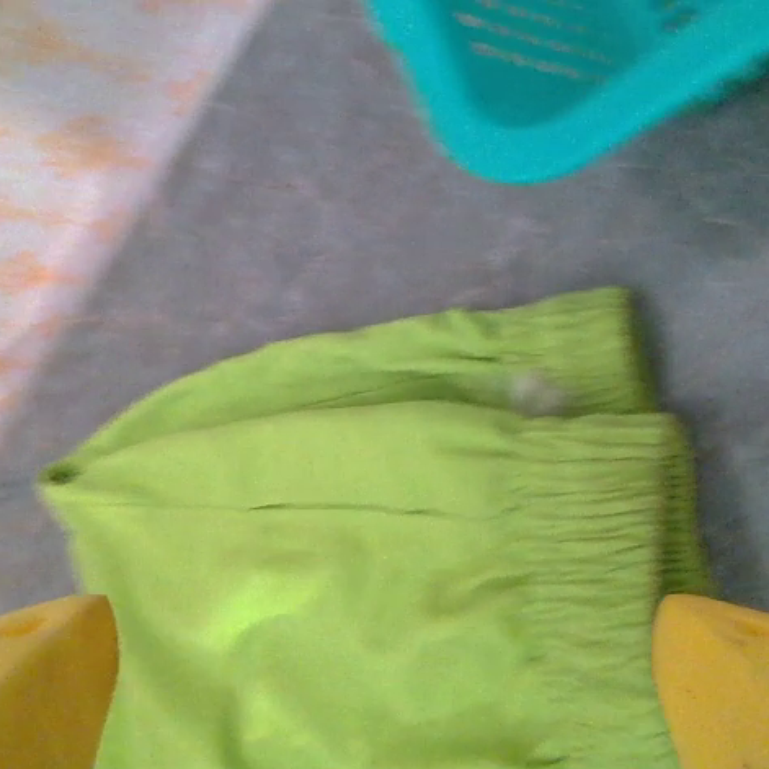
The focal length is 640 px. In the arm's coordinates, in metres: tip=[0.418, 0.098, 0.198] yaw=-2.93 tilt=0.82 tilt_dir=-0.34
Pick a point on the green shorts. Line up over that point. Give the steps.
Green shorts: pixel (394, 539)
Where the gripper would land: (724, 463)
Gap right in the image ~ -0.123 m
Gap up in the image ~ -0.044 m
Image right, in the arm's axes = (cos(yaw), sin(yaw)) = (cos(-2.93), sin(-2.93)) = (-0.978, -0.210)
Image up, in the arm's axes = (-sin(yaw), cos(yaw)) = (0.210, -0.978)
Move = gap right * image right + gap up * image up = -0.123 * (-0.978, -0.210) + (-0.044) * (0.210, -0.978) = (0.111, 0.069) m
Target = tip + move = (0.418, 0.098) + (0.111, 0.069) = (0.529, 0.167) m
Distance to move = sqrt(0.111**2 + 0.069**2) = 0.131 m
Lined up before the move (within 0.02 m)? 0.131 >= 0.02, so no
